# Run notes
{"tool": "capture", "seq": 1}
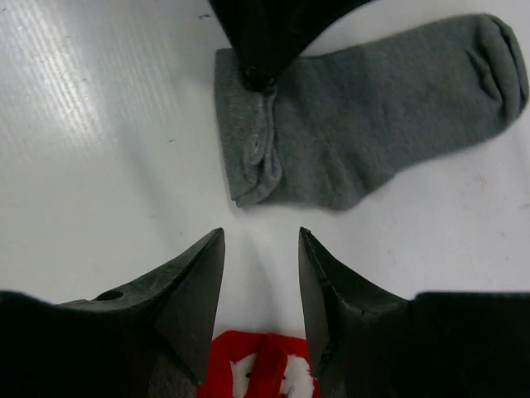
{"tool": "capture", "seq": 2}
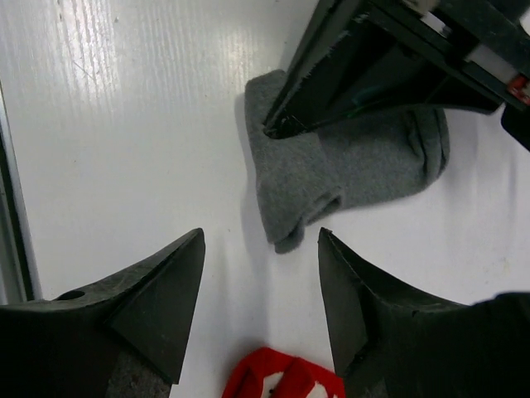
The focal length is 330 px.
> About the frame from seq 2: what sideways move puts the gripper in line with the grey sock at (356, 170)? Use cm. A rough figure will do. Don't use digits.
Right by six centimetres
